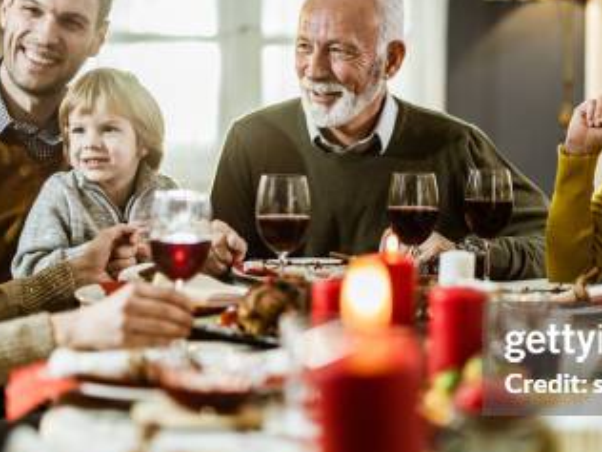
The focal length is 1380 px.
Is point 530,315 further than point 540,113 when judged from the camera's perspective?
No

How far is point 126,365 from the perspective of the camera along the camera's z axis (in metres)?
1.41

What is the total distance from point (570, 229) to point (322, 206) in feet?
2.06

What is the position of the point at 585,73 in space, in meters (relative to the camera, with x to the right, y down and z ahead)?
(1.18, -0.63, 5.67)

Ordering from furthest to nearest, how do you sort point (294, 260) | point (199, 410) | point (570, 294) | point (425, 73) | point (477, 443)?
point (425, 73)
point (294, 260)
point (570, 294)
point (199, 410)
point (477, 443)

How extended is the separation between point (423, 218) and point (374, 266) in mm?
866

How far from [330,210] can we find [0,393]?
2.82 feet

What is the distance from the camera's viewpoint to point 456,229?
9.61ft

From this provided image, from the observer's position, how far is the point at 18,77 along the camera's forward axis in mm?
2921

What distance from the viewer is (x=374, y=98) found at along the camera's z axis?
3.01 meters

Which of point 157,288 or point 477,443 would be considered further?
point 157,288

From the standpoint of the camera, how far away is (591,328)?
1744mm

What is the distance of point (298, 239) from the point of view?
7.18 ft

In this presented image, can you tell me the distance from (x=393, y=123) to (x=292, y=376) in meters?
1.86

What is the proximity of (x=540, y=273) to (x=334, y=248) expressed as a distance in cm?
48

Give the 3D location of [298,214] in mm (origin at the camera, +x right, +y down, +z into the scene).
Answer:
(-4, -18, 2138)

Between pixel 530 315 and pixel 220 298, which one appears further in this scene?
pixel 220 298

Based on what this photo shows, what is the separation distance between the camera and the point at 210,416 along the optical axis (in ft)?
4.09

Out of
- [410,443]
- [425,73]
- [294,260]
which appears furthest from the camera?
[425,73]

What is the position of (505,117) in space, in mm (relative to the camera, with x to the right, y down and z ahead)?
(857, -455, 5724)

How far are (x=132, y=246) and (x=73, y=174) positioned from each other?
0.44 meters

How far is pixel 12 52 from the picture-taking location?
115 inches

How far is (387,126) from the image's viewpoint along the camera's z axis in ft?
9.95
